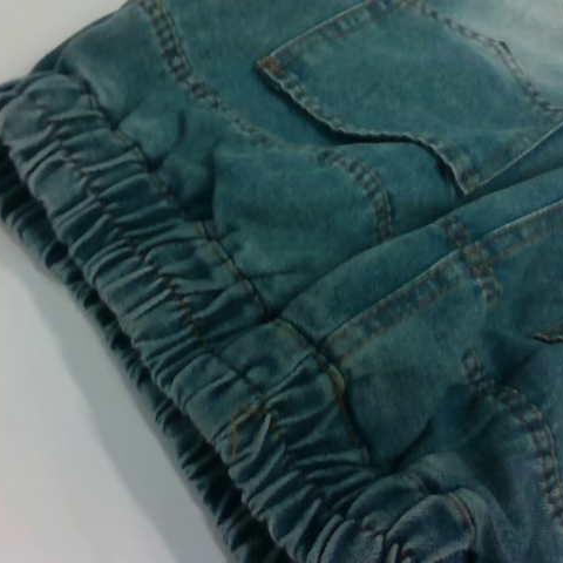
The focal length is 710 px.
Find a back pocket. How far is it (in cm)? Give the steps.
Pixel: (388, 70)
Edge pixels: (308, 31), (534, 146)
Span in pixels = √((534 - 308)² + (146 - 31)²) = 254 px
Physical span ≈ 11.3 cm
Depth = focal length × physical span / span in pixels = 710 × 11.3 / 254 = 31.6 cm
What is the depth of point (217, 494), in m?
0.207
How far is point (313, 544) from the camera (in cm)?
19.6
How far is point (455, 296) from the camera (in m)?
0.247
